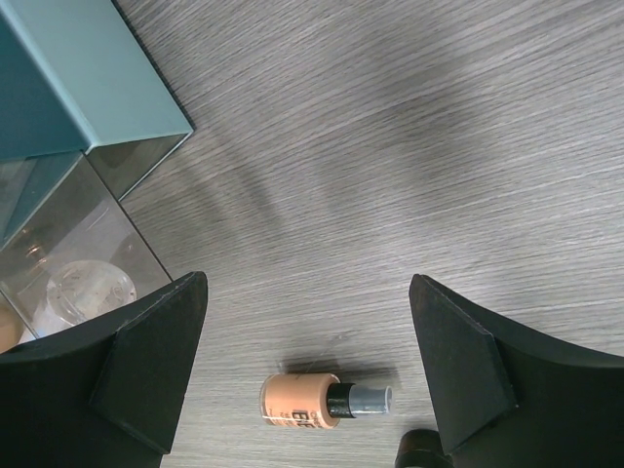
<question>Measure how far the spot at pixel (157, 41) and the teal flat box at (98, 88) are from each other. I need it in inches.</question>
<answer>2.6</answer>
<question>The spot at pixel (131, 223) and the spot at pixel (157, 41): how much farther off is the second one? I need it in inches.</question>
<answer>2.3</answer>
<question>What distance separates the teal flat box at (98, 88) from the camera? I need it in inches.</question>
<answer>8.1</answer>
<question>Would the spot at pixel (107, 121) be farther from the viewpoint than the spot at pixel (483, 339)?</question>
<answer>yes</answer>
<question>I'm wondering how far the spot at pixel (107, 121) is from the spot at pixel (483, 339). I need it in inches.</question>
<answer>8.1</answer>
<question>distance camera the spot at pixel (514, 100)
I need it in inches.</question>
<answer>7.2</answer>
